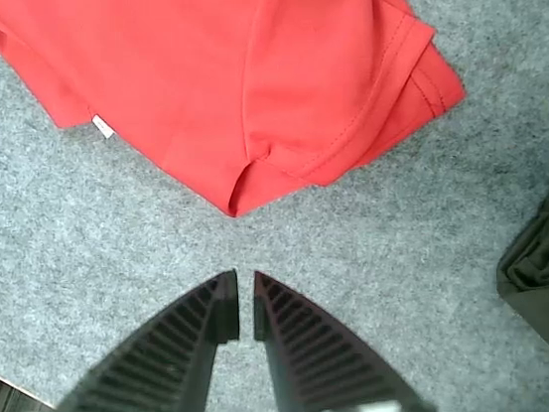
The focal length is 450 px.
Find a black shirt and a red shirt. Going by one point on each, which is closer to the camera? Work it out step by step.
Black shirt: pixel (548, 266), depth ≈ 23.1 cm
Red shirt: pixel (225, 58), depth ≈ 20.3 cm
Comparison: 20.3 < 23.1
Closer to the camera: red shirt
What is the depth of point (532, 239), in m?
0.233
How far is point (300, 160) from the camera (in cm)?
21.5
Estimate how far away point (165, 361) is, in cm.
9.4
